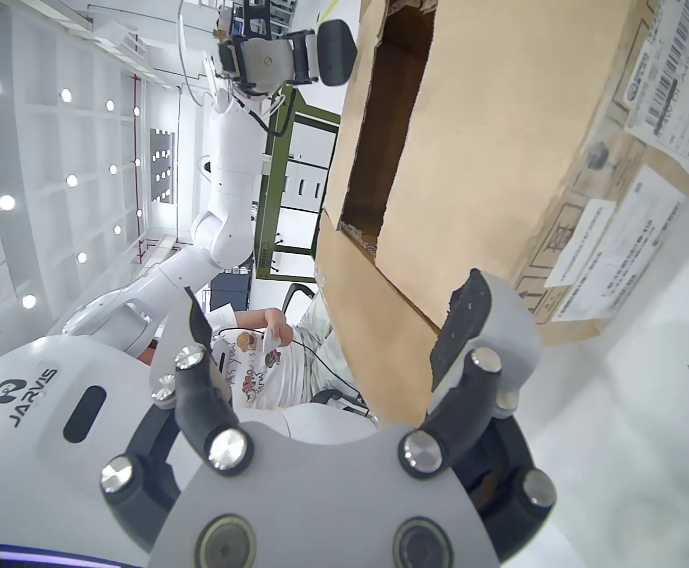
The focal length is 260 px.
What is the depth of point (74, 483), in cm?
21.4
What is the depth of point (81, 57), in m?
4.277
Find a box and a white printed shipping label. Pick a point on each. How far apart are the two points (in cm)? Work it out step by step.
Box: at (515, 141), depth: about 11.8 cm
White printed shipping label: at (573, 259), depth: about 12.8 cm
Gap across the image: about 6.9 cm
Depth gap = 12.8 - 11.8 = 1.0 cm
Distance = sqrt(gap across the image^2 + depth gap^2) = sqrt(6.9^2 + 1.0^2) = 7.0 cm
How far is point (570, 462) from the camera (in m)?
0.211
